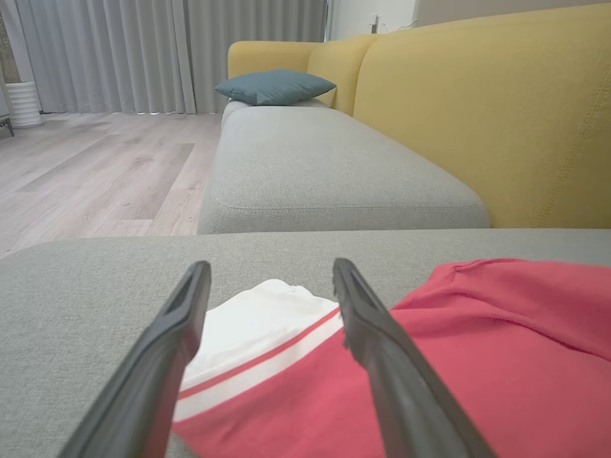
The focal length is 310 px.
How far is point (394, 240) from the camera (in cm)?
37.6
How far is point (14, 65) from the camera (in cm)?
251.5
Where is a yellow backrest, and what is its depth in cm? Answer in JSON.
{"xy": [528, 96], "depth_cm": 54.6}
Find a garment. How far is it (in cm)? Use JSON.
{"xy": [545, 336], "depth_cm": 18.1}
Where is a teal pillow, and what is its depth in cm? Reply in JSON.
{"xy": [279, 86], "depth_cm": 150.8}
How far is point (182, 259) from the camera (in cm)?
33.4
